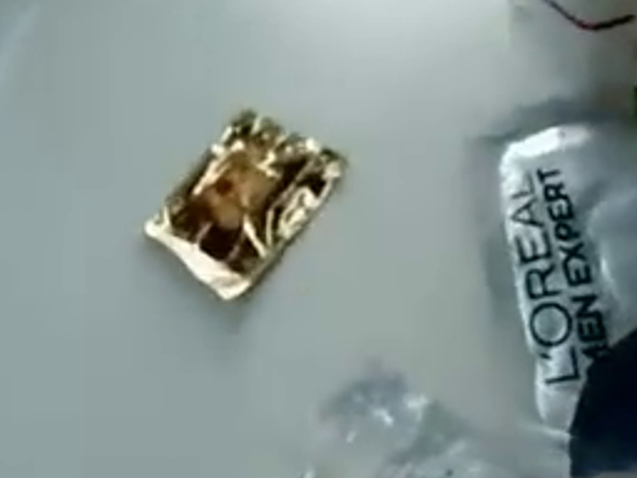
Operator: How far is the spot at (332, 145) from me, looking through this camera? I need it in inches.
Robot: 7.4 inches
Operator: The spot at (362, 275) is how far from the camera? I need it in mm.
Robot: 159 millimeters
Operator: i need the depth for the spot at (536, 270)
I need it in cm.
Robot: 13.9 centimeters
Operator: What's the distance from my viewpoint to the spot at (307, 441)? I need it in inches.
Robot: 5.5 inches
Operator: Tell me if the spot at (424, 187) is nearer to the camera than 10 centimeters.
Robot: nope
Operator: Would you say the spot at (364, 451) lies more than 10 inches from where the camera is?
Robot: nope
